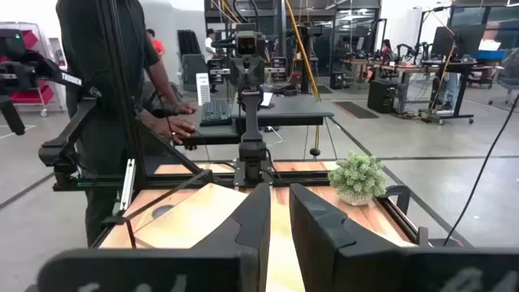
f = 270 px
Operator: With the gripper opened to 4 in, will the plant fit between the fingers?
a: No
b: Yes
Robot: a
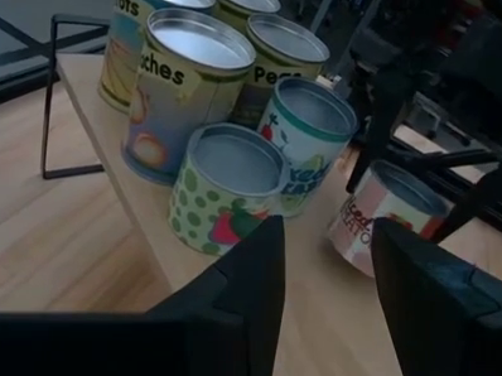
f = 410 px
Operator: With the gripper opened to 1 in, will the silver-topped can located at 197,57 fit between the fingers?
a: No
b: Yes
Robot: a
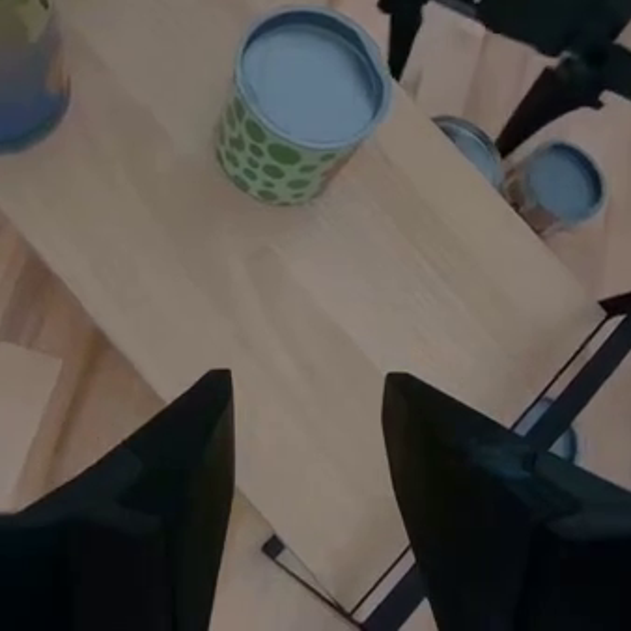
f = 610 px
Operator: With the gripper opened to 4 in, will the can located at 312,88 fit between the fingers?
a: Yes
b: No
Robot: a
